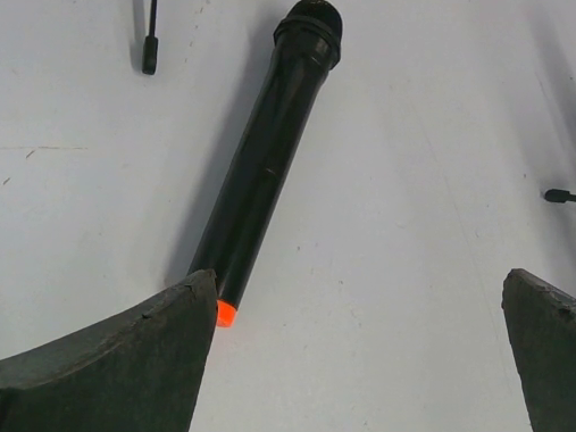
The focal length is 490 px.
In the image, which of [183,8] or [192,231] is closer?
[192,231]

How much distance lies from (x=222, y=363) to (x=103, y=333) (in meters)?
0.200

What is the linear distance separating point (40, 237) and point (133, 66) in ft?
0.402

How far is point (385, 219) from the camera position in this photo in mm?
370

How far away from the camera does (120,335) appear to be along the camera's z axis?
10.0cm

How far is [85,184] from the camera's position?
0.296 m

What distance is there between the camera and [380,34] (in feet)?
1.423

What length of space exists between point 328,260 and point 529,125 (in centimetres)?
29.6

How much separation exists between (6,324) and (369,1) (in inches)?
14.71

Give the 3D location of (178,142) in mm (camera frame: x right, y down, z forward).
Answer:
(-67, -46, 325)

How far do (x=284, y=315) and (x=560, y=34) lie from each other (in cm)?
51.8

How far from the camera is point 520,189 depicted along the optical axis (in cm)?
44.6

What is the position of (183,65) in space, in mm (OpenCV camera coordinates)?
(-68, -101, 345)

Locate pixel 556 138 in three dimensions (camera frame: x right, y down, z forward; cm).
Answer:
(29.3, -8.6, 49.6)

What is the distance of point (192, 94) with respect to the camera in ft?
1.116

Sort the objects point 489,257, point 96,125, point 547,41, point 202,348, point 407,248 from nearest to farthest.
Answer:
1. point 202,348
2. point 96,125
3. point 407,248
4. point 489,257
5. point 547,41

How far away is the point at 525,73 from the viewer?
51.1cm

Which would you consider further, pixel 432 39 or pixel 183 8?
pixel 432 39

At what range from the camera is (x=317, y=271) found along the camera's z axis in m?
0.333

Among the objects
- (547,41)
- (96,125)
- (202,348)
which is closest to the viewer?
(202,348)

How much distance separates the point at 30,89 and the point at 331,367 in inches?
9.52

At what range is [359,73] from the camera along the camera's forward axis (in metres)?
0.408

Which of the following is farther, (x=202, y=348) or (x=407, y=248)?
(x=407, y=248)
